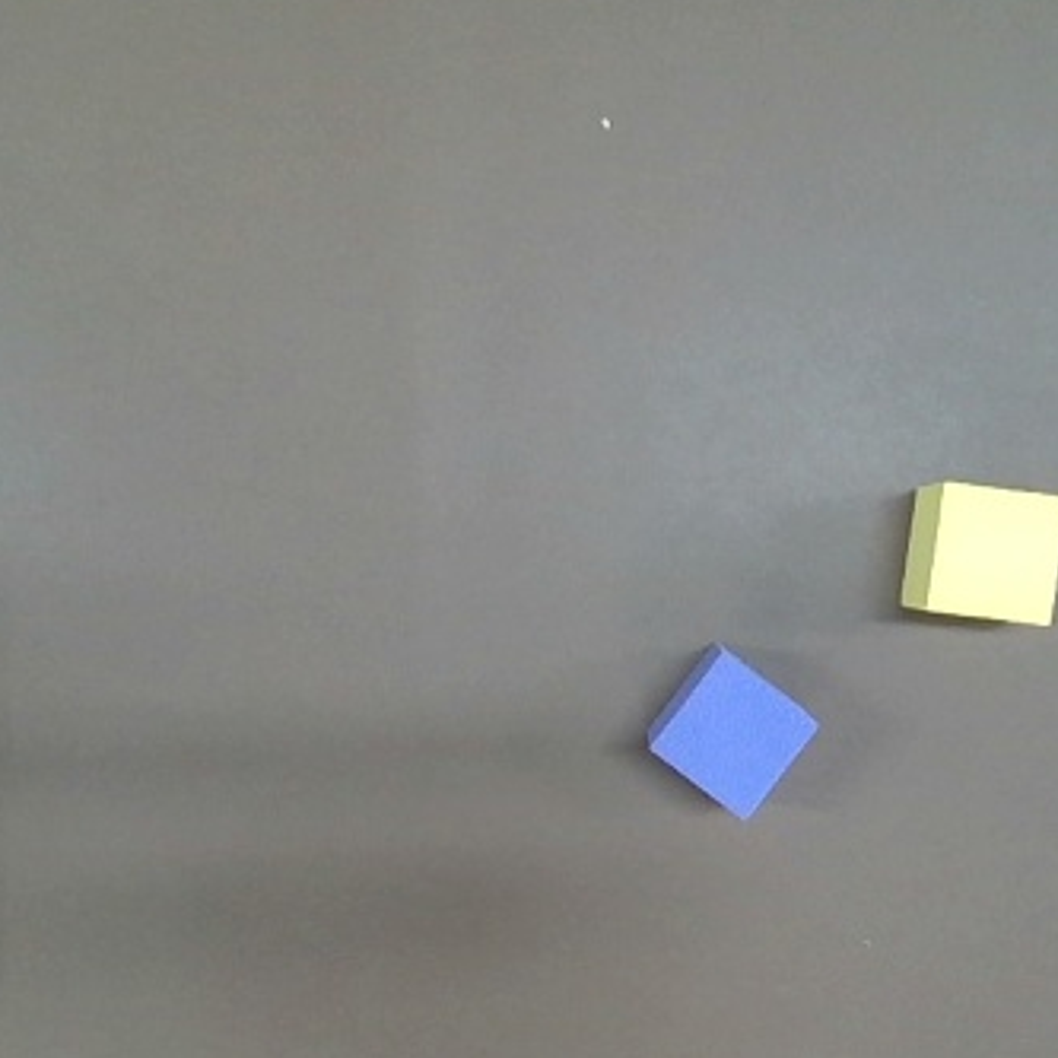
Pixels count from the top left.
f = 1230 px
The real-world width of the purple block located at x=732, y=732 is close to 67 mm.
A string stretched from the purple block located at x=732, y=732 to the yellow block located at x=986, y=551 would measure 148 mm.
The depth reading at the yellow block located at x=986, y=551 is 581 mm.
